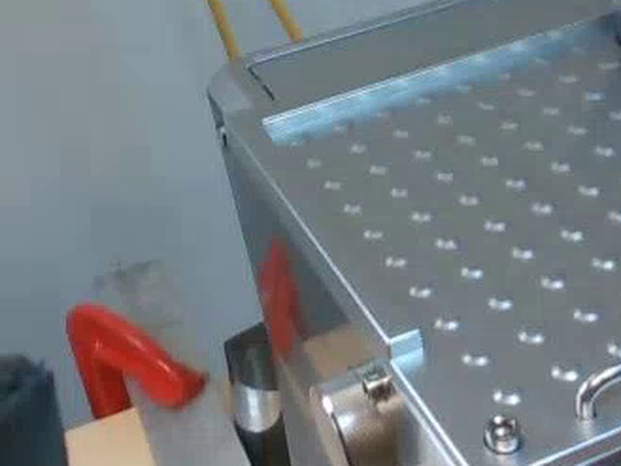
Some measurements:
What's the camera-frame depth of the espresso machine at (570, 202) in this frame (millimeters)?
349 mm from the camera.
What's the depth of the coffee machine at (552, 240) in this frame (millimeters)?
335 mm from the camera.
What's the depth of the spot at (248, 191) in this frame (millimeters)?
426 mm from the camera.
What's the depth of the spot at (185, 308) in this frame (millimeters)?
782 mm from the camera.
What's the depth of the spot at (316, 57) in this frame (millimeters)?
446 mm from the camera.
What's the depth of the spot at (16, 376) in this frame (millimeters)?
110 mm from the camera.
